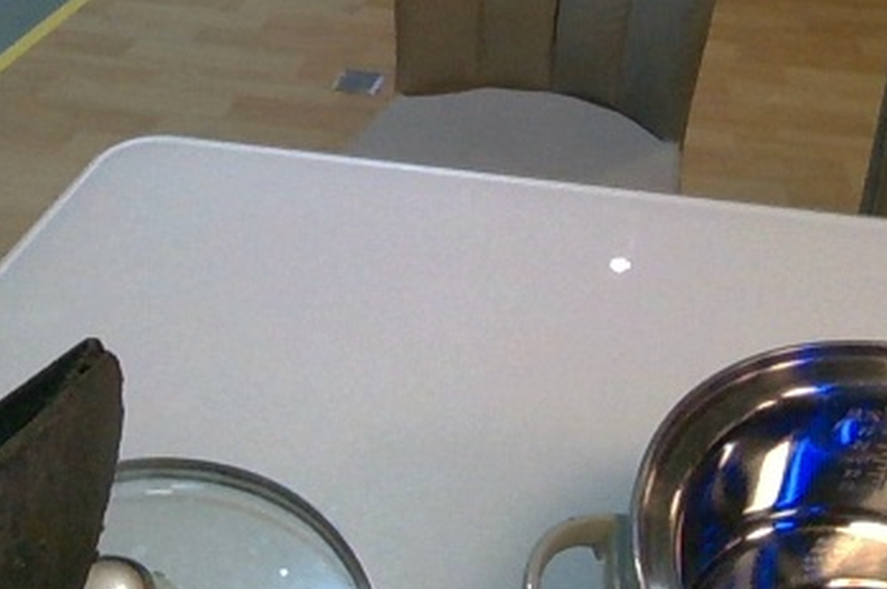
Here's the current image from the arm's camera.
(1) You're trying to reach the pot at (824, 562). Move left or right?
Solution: right
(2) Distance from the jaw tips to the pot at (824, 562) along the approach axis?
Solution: 8.3 inches
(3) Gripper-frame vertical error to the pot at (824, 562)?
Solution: 11.4 inches down
